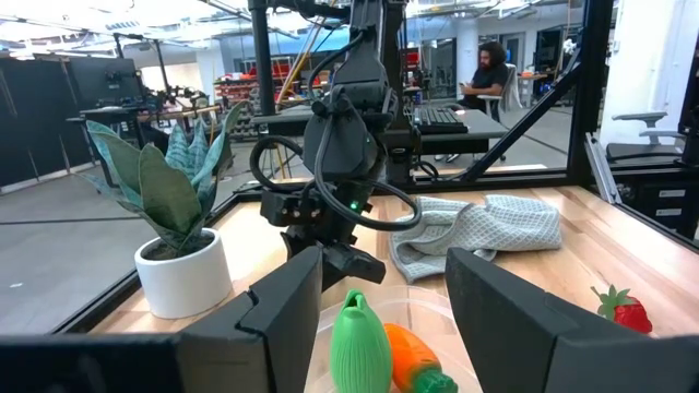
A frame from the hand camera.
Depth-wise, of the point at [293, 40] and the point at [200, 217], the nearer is the point at [200, 217].
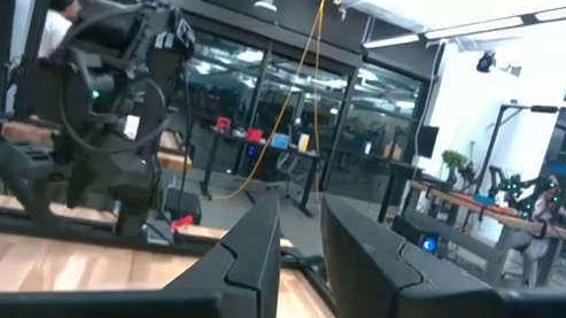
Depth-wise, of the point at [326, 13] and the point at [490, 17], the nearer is the point at [490, 17].
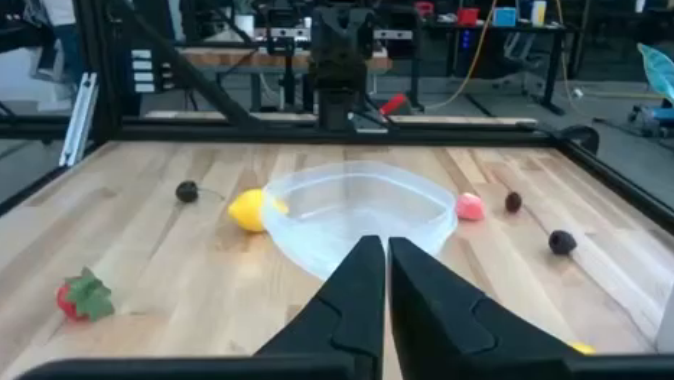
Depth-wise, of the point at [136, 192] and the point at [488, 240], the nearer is the point at [488, 240].
